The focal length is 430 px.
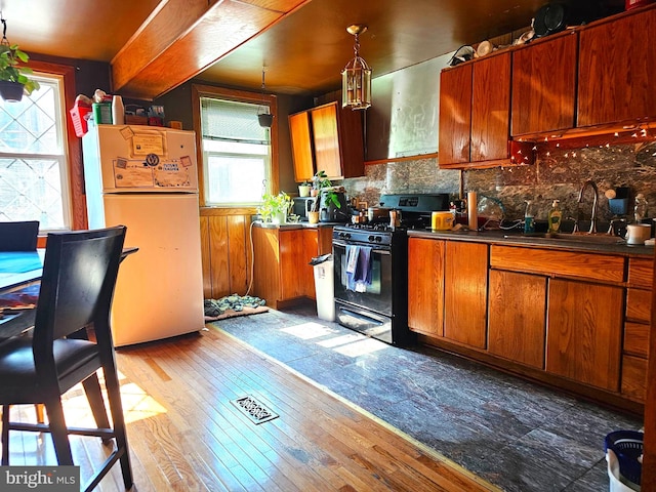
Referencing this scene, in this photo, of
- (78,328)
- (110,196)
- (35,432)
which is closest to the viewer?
(78,328)

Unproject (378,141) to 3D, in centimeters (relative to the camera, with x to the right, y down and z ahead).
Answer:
(51, -104, 432)

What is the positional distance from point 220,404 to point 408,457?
42.4 inches

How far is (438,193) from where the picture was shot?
12.3 ft

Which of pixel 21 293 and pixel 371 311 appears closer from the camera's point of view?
pixel 21 293

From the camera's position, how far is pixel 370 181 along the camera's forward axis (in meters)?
4.47

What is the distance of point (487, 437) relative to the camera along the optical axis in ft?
6.65

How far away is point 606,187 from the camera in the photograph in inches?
106

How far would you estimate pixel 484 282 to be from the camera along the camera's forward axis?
8.95 feet

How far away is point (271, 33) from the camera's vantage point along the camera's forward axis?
3.14 m

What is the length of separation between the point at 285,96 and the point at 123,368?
336 centimetres

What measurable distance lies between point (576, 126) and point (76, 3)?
10.2ft

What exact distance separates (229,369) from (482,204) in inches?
88.7

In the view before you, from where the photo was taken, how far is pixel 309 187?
4852 millimetres

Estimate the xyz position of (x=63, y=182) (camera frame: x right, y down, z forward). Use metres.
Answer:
(-2.30, -0.55, 3.75)

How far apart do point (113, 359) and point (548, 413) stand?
2.11 meters

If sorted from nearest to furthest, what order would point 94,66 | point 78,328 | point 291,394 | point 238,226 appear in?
point 78,328
point 291,394
point 94,66
point 238,226

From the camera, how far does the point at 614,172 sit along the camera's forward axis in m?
2.64

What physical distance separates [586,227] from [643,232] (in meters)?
0.59

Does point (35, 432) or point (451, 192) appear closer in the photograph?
point (35, 432)

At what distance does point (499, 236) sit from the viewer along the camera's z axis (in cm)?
275

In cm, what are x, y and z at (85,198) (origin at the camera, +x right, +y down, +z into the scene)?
(-213, -42, 379)

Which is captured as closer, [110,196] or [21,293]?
[21,293]
